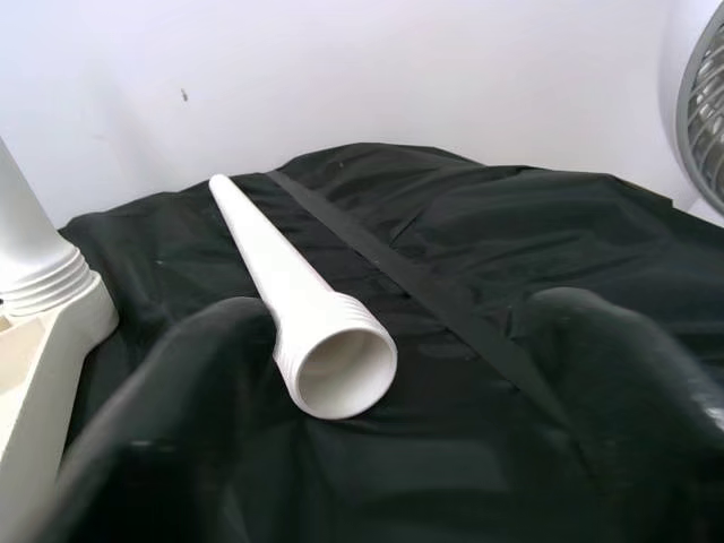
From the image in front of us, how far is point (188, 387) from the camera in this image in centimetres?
6.4

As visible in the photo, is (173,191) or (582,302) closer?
(582,302)

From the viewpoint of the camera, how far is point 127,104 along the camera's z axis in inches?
19.24

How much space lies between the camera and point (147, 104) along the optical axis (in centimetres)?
49.6

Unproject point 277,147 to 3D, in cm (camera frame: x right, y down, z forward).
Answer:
(-10.2, -14.3, 55.6)

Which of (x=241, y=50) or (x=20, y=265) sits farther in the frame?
(x=241, y=50)

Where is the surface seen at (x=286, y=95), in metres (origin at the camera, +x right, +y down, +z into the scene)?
(-0.088, -0.200, 0.538)

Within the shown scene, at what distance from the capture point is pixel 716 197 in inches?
10.63

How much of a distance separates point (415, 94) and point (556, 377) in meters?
0.539

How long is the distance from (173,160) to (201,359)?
0.510m

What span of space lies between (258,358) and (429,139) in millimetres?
553

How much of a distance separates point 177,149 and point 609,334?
530 millimetres

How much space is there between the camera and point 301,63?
1.732ft

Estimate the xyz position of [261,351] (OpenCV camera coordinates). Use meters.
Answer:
(-0.020, 0.017, 0.090)

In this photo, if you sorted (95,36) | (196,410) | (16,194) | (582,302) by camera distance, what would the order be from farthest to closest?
(95,36) > (16,194) > (582,302) > (196,410)

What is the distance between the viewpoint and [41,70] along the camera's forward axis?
0.452m

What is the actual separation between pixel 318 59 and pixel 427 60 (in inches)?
5.32

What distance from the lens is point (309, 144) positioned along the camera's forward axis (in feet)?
1.849

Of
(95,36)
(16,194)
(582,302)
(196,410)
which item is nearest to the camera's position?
(196,410)

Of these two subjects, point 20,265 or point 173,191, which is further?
point 173,191

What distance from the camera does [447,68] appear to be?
572 millimetres

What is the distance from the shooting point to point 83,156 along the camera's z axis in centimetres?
48.8
